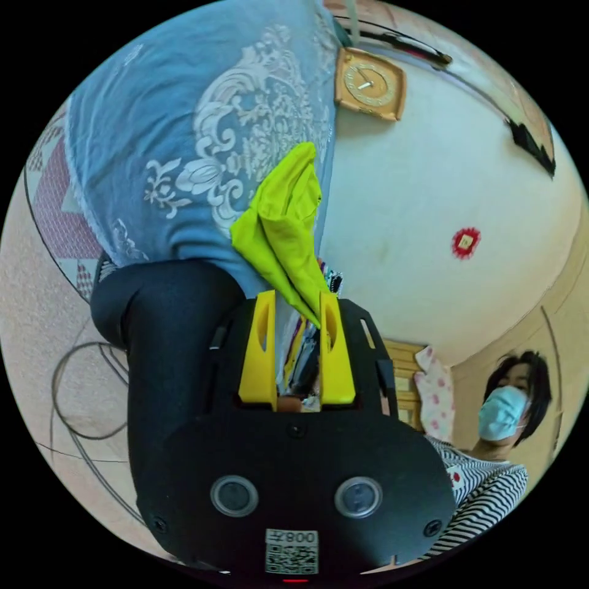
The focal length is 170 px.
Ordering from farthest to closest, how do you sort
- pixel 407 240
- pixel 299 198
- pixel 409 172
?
1. pixel 407 240
2. pixel 409 172
3. pixel 299 198

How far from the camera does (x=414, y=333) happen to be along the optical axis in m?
2.35

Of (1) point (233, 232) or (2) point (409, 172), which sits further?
(2) point (409, 172)

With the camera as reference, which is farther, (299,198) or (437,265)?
(437,265)

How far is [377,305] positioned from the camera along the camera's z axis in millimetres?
2159

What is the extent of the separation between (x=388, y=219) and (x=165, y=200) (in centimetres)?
162.4

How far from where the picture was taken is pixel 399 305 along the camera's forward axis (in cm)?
203.6

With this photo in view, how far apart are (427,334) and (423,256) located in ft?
5.03

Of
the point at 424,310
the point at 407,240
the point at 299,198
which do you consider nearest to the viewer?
the point at 299,198

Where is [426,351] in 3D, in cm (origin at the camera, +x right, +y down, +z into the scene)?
(222.5, 87.4, 237.8)

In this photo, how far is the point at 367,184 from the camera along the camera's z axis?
1.14m

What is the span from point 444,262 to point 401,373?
176.8 cm

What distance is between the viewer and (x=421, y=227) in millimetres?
1242

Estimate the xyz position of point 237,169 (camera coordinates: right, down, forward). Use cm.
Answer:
(-7.7, -16.8, 17.8)

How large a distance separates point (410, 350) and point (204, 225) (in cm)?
320.8

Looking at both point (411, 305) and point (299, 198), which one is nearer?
point (299, 198)

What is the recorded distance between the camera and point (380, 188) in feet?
3.71

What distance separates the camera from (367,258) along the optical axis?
1683 millimetres

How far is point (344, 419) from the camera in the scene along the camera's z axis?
0.162 feet

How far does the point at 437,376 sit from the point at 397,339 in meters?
0.98

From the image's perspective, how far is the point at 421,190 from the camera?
1010 mm

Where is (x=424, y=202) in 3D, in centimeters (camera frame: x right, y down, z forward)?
(106.9, -81.4, 107.1)

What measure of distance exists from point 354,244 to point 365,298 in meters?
0.81
